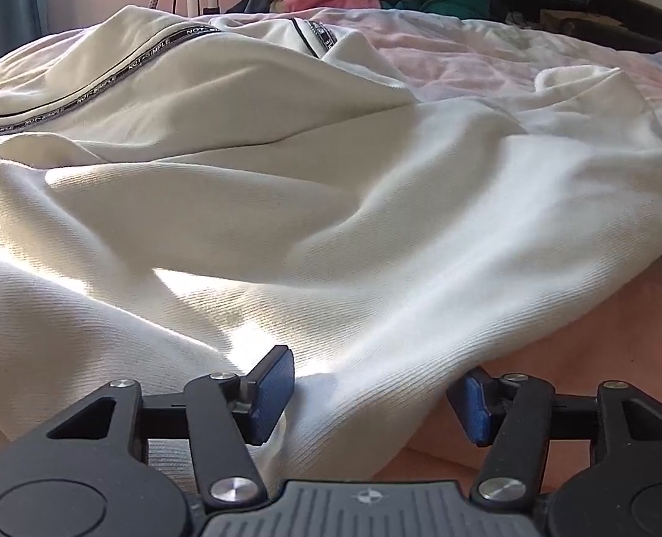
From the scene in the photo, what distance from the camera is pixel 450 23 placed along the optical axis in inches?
25.75

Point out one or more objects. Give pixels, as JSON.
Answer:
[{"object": "cream garment", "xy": [267, 187]}, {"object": "pink bedspread", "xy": [642, 335]}]

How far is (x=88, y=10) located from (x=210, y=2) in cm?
65.2

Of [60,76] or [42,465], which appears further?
[60,76]

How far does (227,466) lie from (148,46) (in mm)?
331

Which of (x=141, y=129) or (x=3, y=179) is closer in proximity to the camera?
(x=3, y=179)

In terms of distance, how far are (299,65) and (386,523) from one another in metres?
0.280

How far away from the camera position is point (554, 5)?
5.169ft

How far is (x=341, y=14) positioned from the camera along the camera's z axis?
24.31 inches

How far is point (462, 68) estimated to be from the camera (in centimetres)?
52.2

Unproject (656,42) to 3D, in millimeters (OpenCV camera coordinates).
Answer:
(1039, -726, 1063)

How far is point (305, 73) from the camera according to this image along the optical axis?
0.280 metres

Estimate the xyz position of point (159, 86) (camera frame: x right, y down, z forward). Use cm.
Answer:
(-12.5, -12.7, 29.2)

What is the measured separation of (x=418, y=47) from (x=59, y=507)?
637 mm

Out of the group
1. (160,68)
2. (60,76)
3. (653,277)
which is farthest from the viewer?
(60,76)

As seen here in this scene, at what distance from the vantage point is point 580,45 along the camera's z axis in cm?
73.2

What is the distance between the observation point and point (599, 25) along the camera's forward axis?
1.063 meters

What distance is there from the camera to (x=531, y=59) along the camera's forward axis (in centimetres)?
62.0
